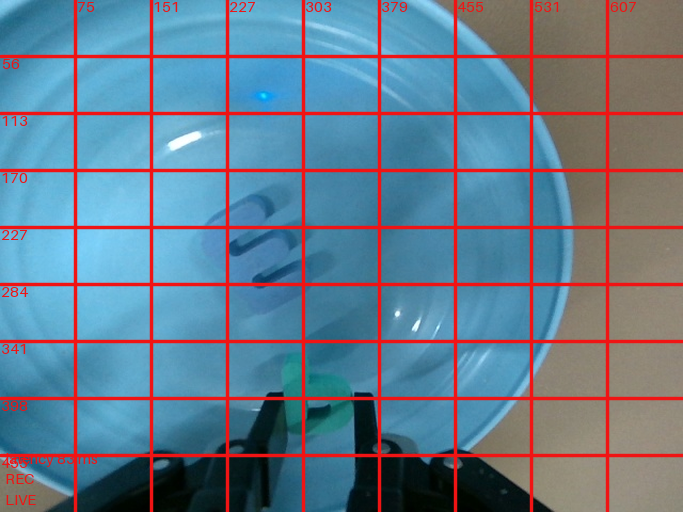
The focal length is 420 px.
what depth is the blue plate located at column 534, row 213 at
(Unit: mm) Approximately 128 millimetres.
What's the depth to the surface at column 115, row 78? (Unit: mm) Approximately 106 millimetres.
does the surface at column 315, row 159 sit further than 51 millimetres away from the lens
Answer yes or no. Yes.
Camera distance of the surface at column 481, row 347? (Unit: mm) Approximately 157 millimetres.
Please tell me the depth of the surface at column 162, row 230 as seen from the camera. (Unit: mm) Approximately 130 millimetres.
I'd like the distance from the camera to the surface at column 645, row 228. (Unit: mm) Approximately 162 millimetres.
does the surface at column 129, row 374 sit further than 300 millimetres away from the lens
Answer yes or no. No.
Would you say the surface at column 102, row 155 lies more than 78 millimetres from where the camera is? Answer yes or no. Yes.
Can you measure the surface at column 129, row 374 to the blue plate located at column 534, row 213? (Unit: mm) Approximately 150 millimetres.
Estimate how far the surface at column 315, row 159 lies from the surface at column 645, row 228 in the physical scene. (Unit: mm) Approximately 134 millimetres.
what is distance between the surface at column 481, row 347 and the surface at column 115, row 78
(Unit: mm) Approximately 146 millimetres.
